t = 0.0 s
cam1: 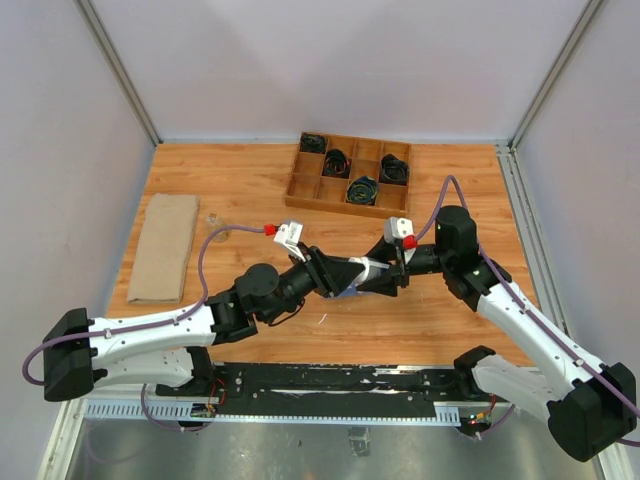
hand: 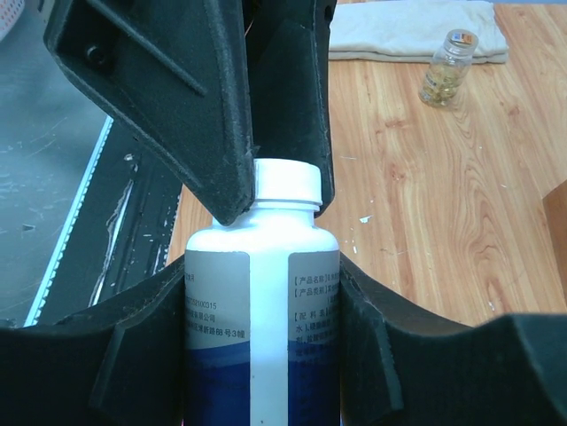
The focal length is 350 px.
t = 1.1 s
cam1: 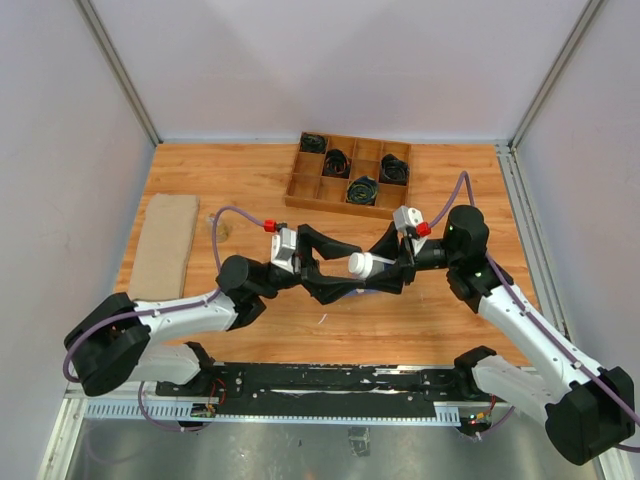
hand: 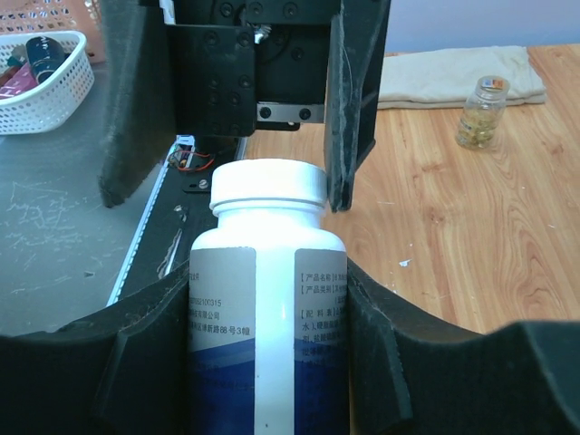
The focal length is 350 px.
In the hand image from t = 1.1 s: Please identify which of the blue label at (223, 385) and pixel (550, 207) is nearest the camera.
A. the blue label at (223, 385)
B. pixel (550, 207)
A
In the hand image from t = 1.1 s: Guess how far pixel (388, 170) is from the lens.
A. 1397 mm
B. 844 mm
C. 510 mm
C
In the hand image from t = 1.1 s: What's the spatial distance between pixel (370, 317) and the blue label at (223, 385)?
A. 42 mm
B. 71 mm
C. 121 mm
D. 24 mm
A
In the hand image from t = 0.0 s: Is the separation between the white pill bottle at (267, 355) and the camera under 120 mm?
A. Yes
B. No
A
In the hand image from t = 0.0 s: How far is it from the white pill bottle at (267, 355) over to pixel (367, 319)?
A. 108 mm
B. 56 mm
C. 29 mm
C
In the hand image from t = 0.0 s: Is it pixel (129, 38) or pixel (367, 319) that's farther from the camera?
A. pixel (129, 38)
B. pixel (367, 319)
A
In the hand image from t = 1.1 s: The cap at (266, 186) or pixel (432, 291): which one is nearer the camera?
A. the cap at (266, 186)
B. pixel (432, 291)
A
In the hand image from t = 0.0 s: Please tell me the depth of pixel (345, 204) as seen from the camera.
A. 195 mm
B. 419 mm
B
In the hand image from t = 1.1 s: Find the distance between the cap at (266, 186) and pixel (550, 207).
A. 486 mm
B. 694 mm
A
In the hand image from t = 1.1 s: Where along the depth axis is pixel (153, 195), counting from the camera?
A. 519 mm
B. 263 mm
A
